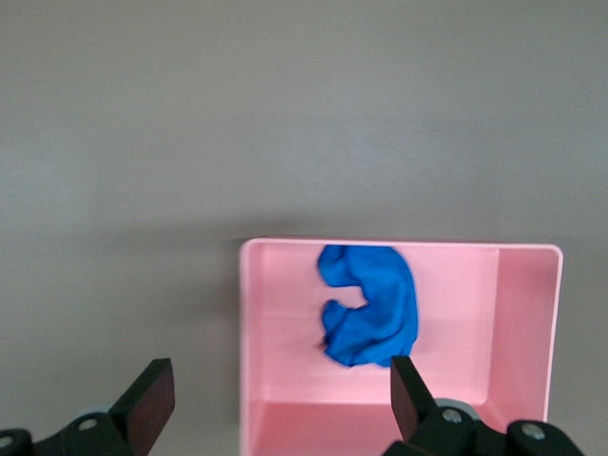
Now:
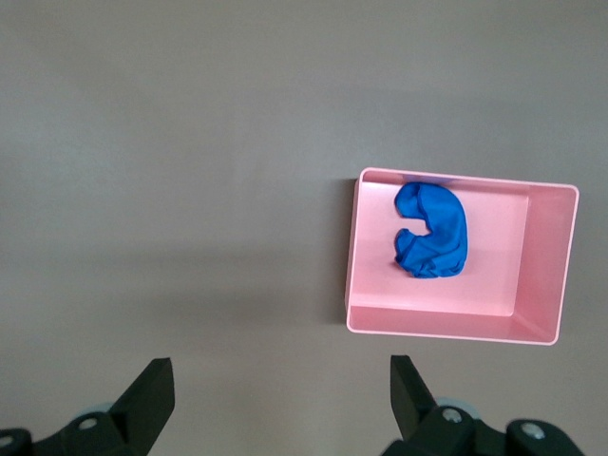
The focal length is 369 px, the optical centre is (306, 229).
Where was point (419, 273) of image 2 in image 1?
[352, 363]
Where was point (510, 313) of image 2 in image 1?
[483, 400]
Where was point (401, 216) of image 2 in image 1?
[326, 284]
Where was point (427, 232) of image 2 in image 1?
[364, 302]
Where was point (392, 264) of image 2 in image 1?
[319, 346]
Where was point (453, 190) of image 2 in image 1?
[395, 246]
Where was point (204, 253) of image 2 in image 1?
[67, 345]
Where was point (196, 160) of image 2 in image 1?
[42, 224]
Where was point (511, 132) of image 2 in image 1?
[471, 161]
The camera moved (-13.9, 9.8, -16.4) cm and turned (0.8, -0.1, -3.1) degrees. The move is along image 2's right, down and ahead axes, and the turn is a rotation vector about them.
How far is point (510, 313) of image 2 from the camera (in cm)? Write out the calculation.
Same point in image 1: (483, 400)
Lens distortion: small
Without the rotation = (483, 400) rotated by (-0.8, 0.1, 3.1) degrees = (475, 416)
Shift in y = 416 - 313 = 103 px
Pixels from centre = 416 - 229 = 187 px
Depth = (focal length * move down - pixels from centre * move ahead) / shift = (369 * 9.8 - 187 * (-16.4)) / 103 = (3616.2 - (-3066.8)) / 103 = 6683 / 103 = 64.9 cm
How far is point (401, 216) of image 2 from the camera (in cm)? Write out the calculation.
Same point in image 1: (326, 284)
Lens distortion: small
Without the rotation = (326, 284) rotated by (-0.8, 0.1, 3.1) degrees = (324, 290)
Shift in x = 324 - 401 = -77 px
Pixels from centre = 324 - 306 = 18 px
Depth = (focal length * move right - pixels from centre * move ahead) / shift = (369 * (-13.9) - 18 * (-16.4)) / (-77) = (-5129.1 - (-295.2)) / (-77) = -4833.9 / (-77) = 62.8 cm
